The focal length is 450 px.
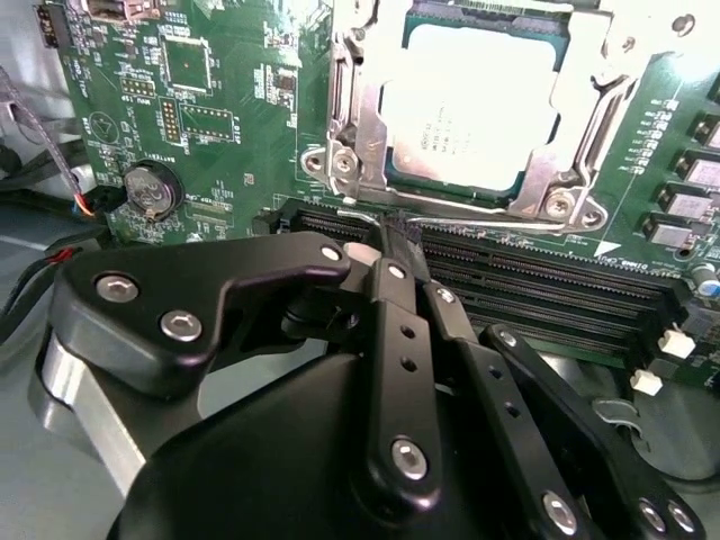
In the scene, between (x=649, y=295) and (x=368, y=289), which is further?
(x=649, y=295)

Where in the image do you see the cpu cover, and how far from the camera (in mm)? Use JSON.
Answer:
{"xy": [352, 113], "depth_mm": 137}

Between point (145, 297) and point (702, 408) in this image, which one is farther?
point (702, 408)

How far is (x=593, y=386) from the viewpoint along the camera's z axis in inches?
6.82

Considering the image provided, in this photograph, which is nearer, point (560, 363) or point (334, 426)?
point (334, 426)

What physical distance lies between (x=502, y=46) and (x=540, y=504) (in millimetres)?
106

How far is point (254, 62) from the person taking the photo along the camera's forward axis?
140 mm

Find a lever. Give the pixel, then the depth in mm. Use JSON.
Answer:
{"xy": [502, 224], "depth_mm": 149}

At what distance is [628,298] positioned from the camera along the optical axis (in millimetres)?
154

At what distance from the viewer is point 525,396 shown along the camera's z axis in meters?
0.109

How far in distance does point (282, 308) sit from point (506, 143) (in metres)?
0.080

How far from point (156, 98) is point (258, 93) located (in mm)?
40

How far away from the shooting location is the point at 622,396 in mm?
170

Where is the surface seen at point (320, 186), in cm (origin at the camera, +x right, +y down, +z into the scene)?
(-1.4, -2.9, 16.1)

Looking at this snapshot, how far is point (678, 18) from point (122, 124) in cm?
17.8

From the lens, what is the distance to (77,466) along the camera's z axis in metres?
0.131

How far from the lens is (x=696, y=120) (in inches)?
4.76

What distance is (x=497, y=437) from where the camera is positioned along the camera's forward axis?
7.9cm

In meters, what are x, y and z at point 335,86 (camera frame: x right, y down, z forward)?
(-0.007, -0.054, 0.134)
